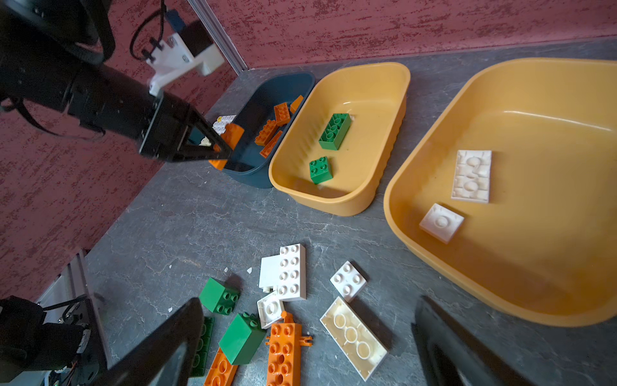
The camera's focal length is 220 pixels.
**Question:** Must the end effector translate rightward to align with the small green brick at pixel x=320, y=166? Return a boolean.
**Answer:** True

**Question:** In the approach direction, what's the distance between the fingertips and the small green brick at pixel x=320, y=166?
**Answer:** 26.1 cm.

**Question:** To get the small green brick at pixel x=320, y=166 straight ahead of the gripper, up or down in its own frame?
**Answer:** Down.

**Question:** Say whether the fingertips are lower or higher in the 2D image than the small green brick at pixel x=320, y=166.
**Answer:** Lower.

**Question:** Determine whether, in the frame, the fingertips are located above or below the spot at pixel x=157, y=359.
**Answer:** Above.

